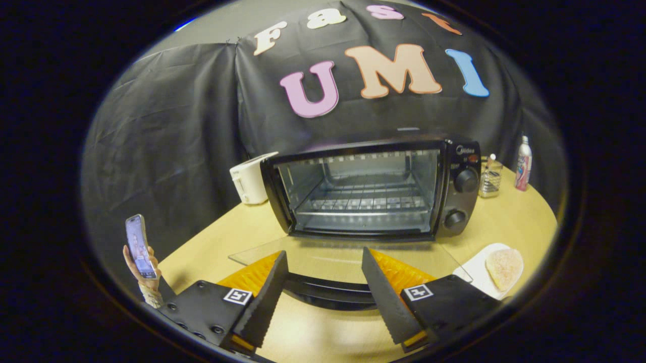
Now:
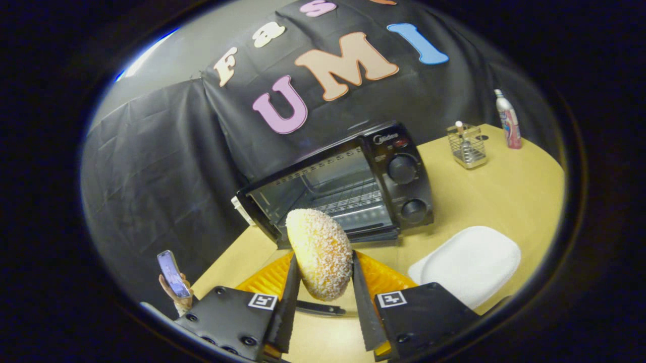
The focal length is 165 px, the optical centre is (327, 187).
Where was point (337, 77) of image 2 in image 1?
[381, 79]
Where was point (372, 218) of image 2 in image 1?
[404, 222]
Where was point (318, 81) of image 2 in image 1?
[361, 76]
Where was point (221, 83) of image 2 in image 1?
[255, 52]
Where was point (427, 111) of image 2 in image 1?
[452, 134]
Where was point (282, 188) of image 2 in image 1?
[307, 170]
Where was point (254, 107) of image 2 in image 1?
[282, 82]
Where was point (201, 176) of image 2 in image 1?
[199, 139]
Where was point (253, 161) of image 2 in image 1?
[260, 136]
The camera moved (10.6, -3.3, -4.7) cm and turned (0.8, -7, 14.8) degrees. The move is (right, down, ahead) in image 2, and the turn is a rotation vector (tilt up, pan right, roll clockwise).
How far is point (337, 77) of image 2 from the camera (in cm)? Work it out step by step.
Same point in image 1: (381, 79)
Lens distortion: too large to triangulate
Estimated depth ≈ 54.1 cm
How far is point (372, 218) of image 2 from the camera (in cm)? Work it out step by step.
Same point in image 1: (404, 222)
Lens distortion: too large to triangulate
Estimated depth ≈ 30.3 cm
